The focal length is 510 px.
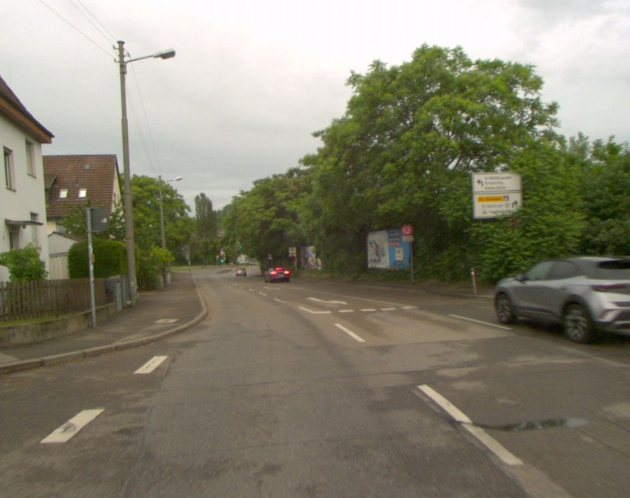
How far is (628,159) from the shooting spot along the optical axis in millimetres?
27904

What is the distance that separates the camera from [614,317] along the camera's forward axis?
7943 millimetres

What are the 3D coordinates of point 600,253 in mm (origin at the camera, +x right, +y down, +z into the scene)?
(13879, 249, 24913)

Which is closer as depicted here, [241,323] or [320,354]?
[320,354]

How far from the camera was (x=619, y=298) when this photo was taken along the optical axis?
777 cm

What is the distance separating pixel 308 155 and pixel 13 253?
602 inches

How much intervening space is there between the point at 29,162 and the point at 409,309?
15.9 meters

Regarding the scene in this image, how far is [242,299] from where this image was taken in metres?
24.4

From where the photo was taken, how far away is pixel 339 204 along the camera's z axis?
91.1 ft

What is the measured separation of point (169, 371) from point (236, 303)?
13756 mm

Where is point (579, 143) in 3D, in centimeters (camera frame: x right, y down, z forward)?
(1886, -746, 3699)

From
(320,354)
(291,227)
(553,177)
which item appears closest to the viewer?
(320,354)

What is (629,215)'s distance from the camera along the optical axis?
84.4 ft

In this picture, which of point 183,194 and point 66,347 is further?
point 183,194

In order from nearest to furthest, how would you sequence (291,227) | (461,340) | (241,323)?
(461,340), (241,323), (291,227)

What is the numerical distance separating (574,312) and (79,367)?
8.57 m

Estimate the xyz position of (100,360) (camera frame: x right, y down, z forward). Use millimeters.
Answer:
(-3903, 2034, 8993)

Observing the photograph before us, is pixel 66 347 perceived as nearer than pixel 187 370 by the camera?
No

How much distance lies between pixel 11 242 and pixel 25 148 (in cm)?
450

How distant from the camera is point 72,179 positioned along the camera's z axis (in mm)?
42126

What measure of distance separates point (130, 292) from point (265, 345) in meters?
10.5

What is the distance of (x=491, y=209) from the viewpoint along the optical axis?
20678mm

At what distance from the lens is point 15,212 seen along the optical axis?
17.6 metres
